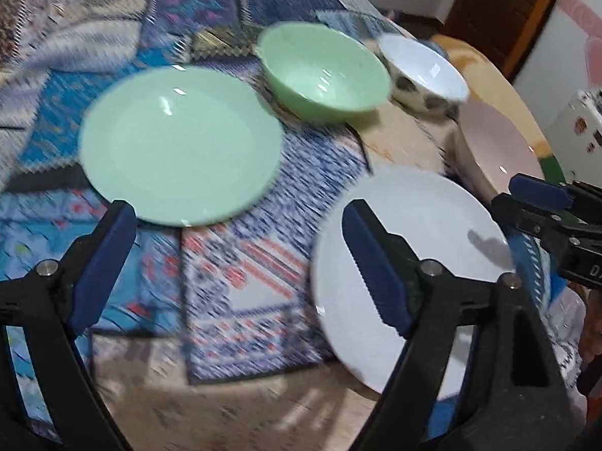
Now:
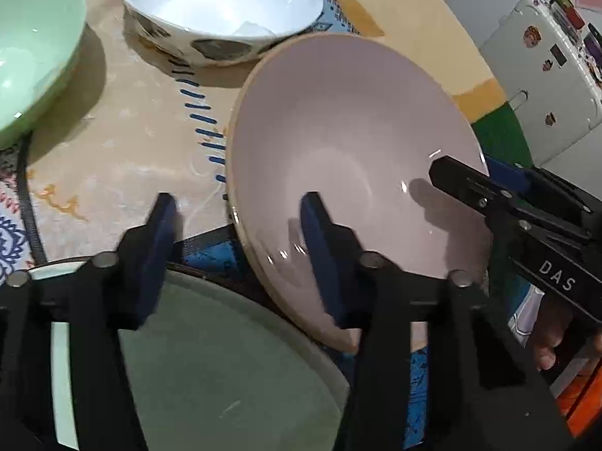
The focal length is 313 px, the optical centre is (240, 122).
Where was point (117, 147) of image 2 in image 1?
[398, 135]
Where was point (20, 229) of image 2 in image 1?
[361, 160]
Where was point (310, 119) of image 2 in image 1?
[470, 138]
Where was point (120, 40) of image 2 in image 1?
hidden
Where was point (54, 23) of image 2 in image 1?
[352, 70]
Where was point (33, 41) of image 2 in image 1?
[330, 76]
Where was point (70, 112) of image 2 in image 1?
[369, 117]
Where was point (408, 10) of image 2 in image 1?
[501, 99]
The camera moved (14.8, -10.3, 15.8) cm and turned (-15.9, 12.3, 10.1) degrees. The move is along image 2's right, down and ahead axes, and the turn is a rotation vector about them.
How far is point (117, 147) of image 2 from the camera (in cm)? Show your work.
Same point in image 1: (398, 135)
Lens distortion: too large to triangulate
Depth by eye ≈ 14.3 cm
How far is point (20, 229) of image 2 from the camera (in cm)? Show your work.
Same point in image 1: (361, 160)
Lens distortion: too large to triangulate
Depth by eye ≈ 11.1 cm
